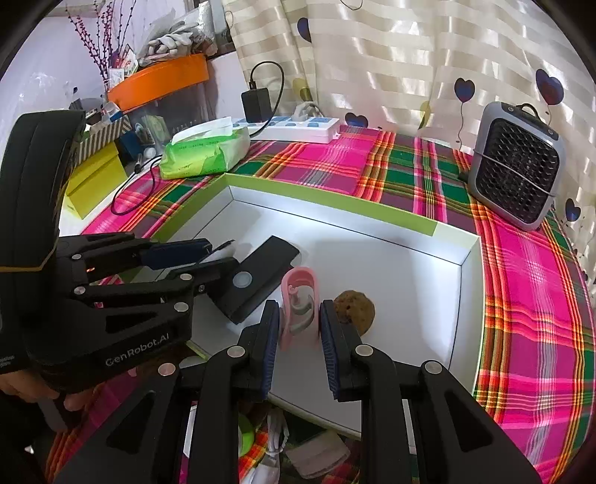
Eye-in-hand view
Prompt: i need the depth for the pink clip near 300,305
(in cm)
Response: About 12.7 centimetres.

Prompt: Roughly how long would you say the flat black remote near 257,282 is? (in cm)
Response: About 6.6 centimetres.

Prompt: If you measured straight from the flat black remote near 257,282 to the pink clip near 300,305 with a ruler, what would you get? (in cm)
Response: About 3.2 centimetres.

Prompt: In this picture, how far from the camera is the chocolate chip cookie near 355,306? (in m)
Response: About 0.124 metres.

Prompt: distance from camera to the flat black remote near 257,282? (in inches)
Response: About 5.6 inches.

